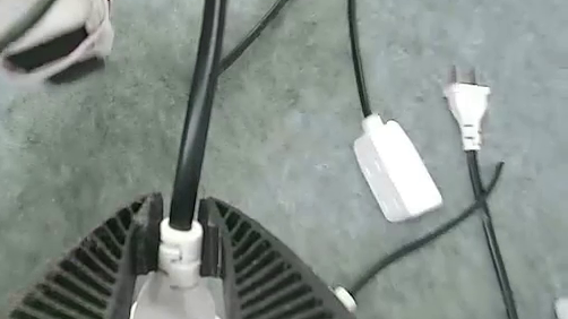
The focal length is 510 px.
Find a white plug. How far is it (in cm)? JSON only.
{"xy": [393, 167], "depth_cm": 26.7}
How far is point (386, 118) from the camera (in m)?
0.306
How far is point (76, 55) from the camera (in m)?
0.198
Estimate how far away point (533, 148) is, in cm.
31.7
